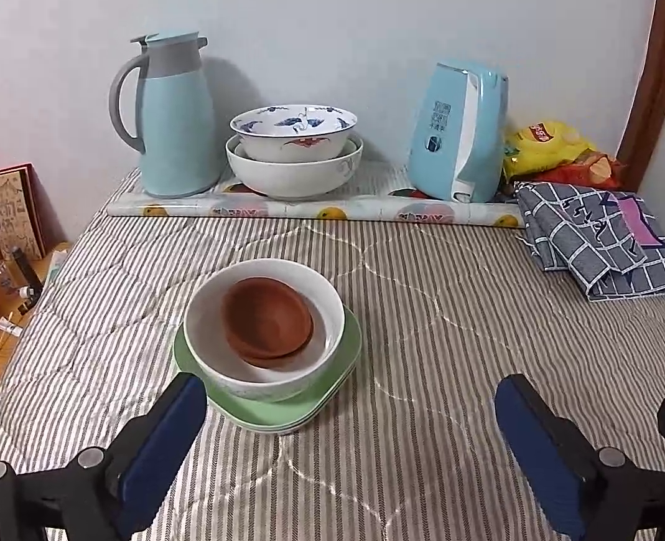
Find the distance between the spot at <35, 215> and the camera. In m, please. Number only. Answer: 0.648
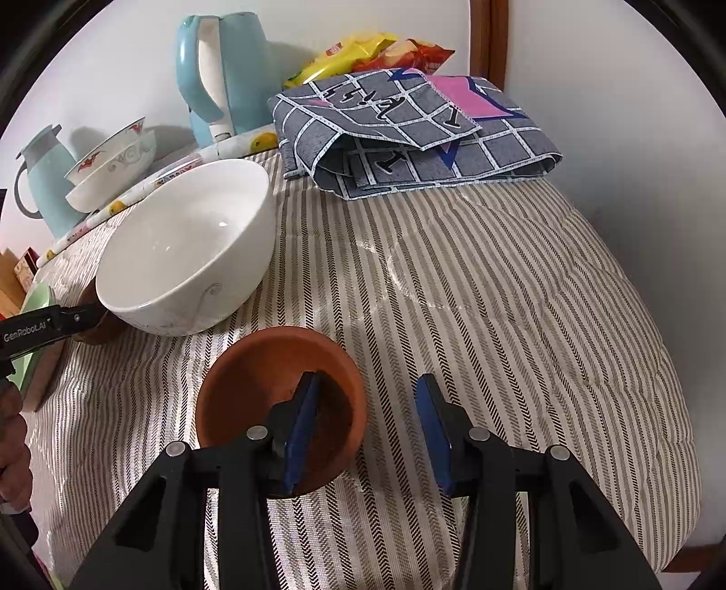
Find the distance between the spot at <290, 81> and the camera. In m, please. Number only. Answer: 0.285
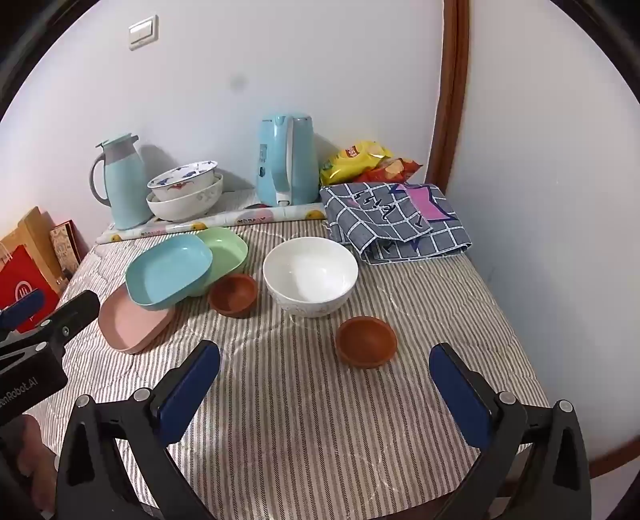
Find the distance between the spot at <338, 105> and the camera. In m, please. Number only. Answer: 0.515
